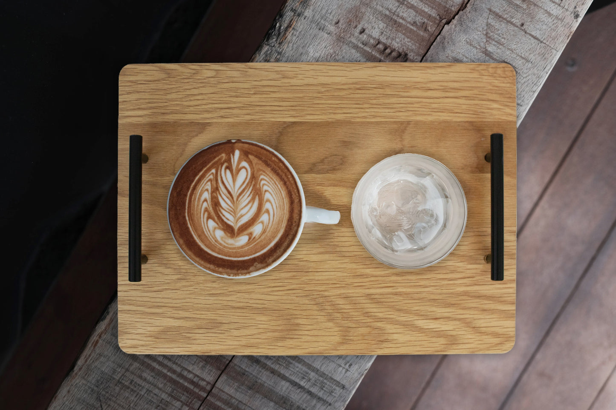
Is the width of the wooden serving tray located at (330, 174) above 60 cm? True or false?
False

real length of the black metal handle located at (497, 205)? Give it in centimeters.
10.5 cm

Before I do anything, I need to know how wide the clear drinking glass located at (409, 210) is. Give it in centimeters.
8.6 cm

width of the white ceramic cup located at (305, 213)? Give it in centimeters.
8.9 cm

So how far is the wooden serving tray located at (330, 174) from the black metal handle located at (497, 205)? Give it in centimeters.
12.2 cm

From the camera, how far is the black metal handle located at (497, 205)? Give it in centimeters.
33.3 cm

